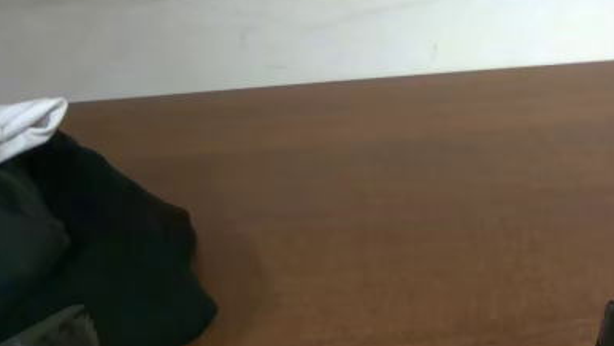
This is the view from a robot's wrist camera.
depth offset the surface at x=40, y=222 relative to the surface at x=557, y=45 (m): -0.321
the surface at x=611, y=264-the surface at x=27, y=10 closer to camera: surface at x=611, y=264
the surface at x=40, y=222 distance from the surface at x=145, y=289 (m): 0.061
